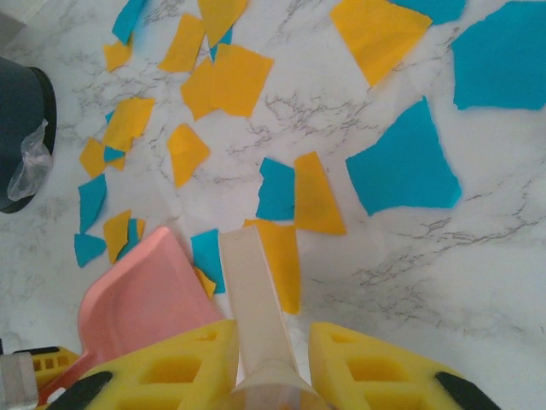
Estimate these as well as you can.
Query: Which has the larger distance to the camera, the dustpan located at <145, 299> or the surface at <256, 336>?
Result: The dustpan located at <145, 299>
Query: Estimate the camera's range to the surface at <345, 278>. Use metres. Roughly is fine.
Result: Around 0.24 metres
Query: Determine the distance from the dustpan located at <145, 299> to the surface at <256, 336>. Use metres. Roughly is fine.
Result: Around 0.21 metres
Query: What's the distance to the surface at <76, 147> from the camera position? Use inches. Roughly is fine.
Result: Around 17 inches
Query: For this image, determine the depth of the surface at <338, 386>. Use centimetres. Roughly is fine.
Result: Around 6 centimetres
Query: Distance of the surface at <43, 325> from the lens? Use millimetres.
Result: Around 442 millimetres
